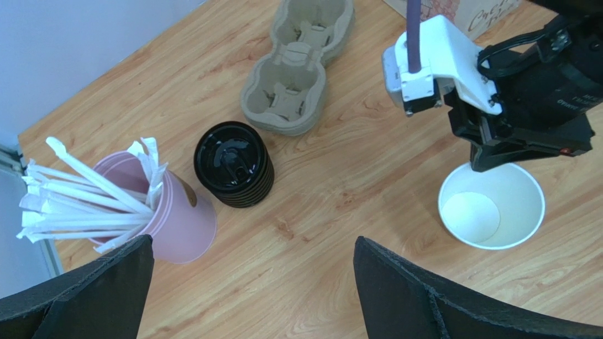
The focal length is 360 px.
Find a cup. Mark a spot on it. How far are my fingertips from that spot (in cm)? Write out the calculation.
Where the fingertips would meet: pixel (252, 248), depth ≈ 14.9 cm
Cup: pixel (492, 206), depth ≈ 40.8 cm
Ahead = object depth − fingertip depth = 40.8 − 14.9 = 25.9 cm
Right of the fingertips ≈ 27.4 cm
Down from the fingertips ≈ -1.4 cm
Distance = √(ahead² + right² + down²) = √(25.9² + 27.4² + (-1.4)²) = 37.7 cm
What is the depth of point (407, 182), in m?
0.457
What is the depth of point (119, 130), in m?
0.596
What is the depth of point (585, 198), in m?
0.403
